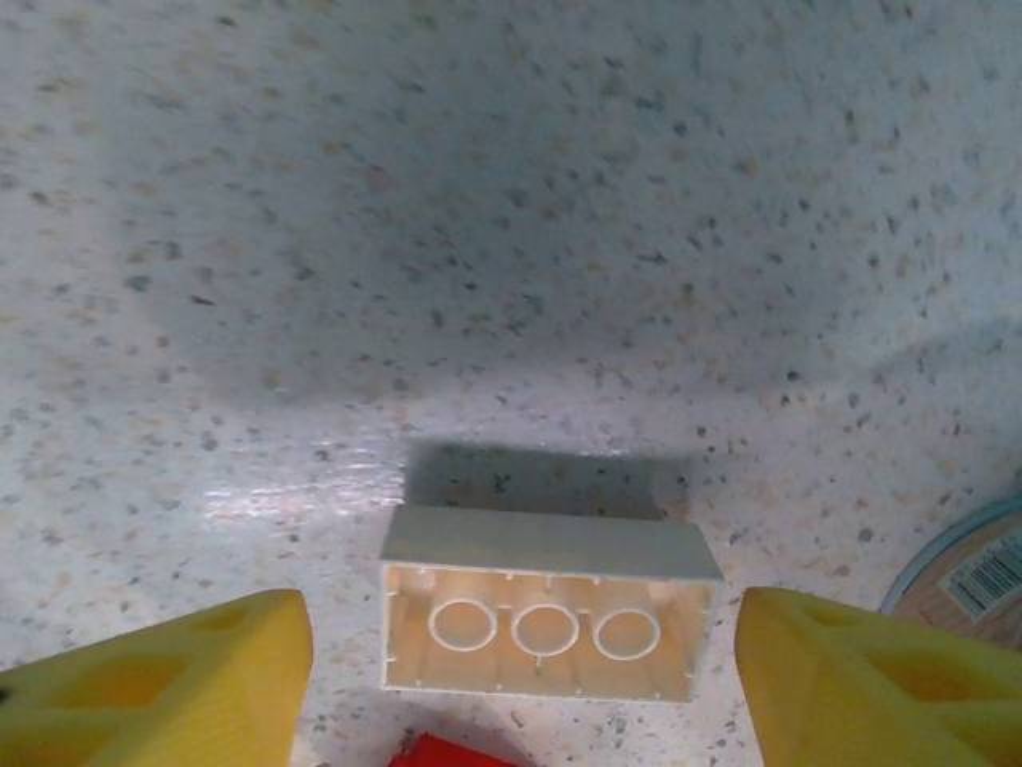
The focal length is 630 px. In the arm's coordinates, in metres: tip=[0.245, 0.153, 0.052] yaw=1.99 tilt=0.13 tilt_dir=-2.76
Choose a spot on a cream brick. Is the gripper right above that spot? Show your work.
Cream brick: pixel (546, 604)
Going straight down, the gripper lands at: (520, 523)
Error right in the image ≈ 0.005 m
Error up in the image ≈ -0.014 m
Image right, in the arm's axes = (cos(yaw), sin(yaw)) = (cos(1.99), sin(1.99)) = (-0.407, 0.913)
Image up, in the arm's axes = (-sin(yaw), cos(yaw)) = (-0.913, -0.407)
Move = error right × image right + error up × image up = 0.005 × (-0.407, 0.913) + (-0.014) × (-0.913, -0.407) = (0.011, 0.010) m
New position = tip + move = (0.245, 0.153) + (0.011, 0.010) = (0.256, 0.163) m
Length of the move = √(0.011² + 0.010²) = 0.015 m
Lined up (within 0.02 m)? 0.015 < 0.02, so yes
